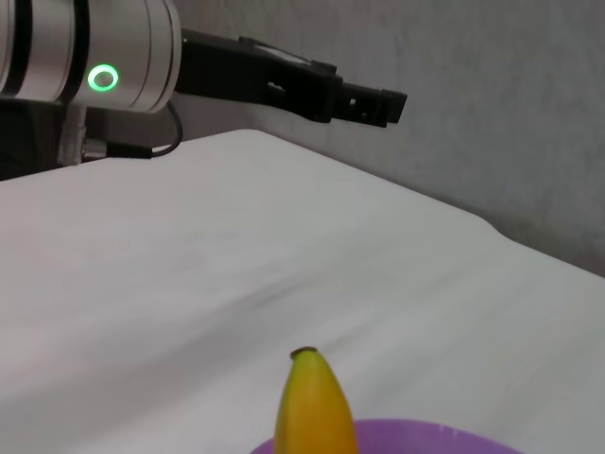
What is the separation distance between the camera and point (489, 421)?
0.389m

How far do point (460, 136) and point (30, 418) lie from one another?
0.489 m

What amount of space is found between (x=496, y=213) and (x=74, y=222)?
1.460 feet

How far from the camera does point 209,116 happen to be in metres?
0.922

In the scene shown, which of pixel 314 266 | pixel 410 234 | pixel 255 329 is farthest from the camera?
pixel 410 234

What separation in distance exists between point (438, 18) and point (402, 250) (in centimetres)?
24.5

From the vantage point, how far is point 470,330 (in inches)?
18.53

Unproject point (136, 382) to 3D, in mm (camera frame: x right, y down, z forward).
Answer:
(-117, 105, 392)

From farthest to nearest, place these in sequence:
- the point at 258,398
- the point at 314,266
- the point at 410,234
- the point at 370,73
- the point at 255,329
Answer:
the point at 370,73 > the point at 410,234 > the point at 314,266 > the point at 255,329 > the point at 258,398

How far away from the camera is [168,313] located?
0.460 meters

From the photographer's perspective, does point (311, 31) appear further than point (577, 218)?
Yes

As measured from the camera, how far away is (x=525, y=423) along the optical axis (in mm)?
391

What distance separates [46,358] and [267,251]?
0.715 ft

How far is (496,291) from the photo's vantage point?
523 mm

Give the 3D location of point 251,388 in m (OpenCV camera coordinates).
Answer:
(-0.039, 0.110, 0.395)

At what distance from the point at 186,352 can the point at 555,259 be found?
37.6 cm

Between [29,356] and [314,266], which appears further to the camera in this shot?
[314,266]

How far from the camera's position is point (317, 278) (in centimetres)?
51.9

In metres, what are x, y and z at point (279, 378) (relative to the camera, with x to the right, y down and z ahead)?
(-0.021, 0.106, 0.405)

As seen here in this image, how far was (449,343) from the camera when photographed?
1.489ft

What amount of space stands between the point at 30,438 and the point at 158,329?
119 mm

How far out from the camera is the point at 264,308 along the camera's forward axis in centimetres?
47.5

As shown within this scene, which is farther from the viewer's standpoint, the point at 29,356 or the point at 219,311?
the point at 219,311
